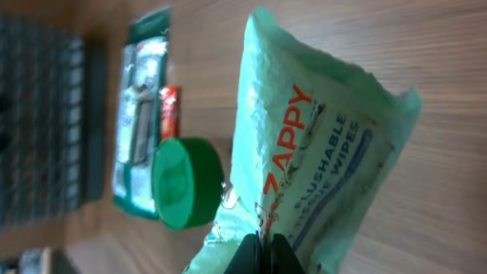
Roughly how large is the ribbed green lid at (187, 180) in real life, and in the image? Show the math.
Actual size ≈ 5.9 cm
Endpoints: (187, 138), (187, 227)
Apparent size = 227 − 138 = 89 px
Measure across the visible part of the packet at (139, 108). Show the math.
Actual size ≈ 29.4 cm
Endpoints: (133, 214), (146, 16)
Apparent size = √((146 − 133)² + (214 − 16)²) = 198 px
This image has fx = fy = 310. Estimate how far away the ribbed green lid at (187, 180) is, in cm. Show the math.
Depth = focal length × actual size ÷ apparent size = 310 × 5.9 ÷ 89 = 20.6 cm
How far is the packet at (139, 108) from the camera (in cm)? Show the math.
Depth = focal length × actual size ÷ apparent size = 310 × 29.4 ÷ 198 = 46.0 cm
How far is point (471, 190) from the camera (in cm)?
15.7
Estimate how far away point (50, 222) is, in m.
0.832
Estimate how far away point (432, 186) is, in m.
0.171
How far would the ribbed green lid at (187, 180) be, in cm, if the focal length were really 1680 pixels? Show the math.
Depth = focal length × actual size ÷ apparent size = 1680 × 5.9 ÷ 89 = 111.4 cm
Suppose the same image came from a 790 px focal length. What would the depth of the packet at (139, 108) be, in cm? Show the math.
Depth = focal length × actual size ÷ apparent size = 790 × 29.4 ÷ 198 = 117.3 cm
